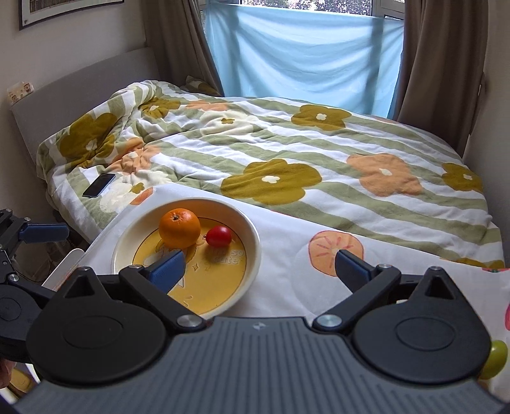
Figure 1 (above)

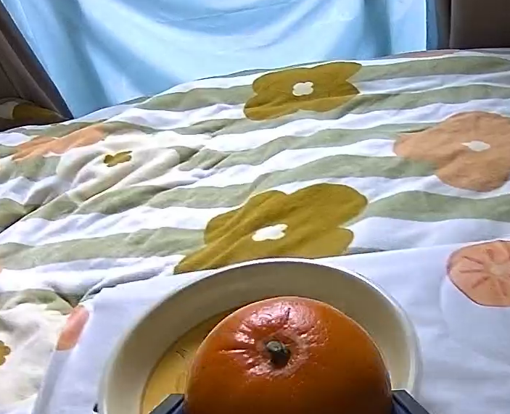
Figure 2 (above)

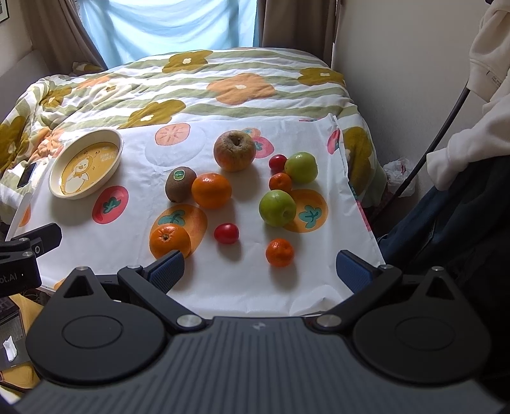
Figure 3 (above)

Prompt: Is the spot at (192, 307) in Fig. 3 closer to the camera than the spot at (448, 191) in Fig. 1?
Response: Yep

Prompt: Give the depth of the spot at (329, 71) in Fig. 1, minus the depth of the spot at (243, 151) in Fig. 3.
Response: 35.8 inches

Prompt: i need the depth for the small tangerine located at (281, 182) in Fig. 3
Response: About 14.5 inches

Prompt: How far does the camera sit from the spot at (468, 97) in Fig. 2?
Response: About 41.8 inches

